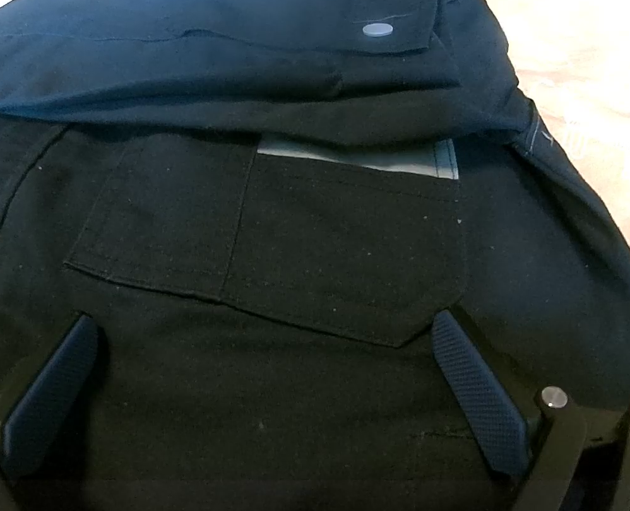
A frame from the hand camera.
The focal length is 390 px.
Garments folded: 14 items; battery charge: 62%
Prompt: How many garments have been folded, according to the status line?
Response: The status line says 14 items have been folded.

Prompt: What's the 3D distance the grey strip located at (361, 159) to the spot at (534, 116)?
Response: approx. 76 mm

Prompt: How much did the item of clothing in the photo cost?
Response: Can't tell from the photo.

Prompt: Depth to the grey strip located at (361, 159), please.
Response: approx. 144 mm

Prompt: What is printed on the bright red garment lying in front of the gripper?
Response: The garment isn't bright red; it is a dark, nearly black colour, and no print is visible on it.

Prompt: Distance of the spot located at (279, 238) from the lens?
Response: approx. 130 mm

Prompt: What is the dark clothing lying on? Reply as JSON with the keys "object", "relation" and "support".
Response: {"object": "dark clothing", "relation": "on", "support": "pale surface"}

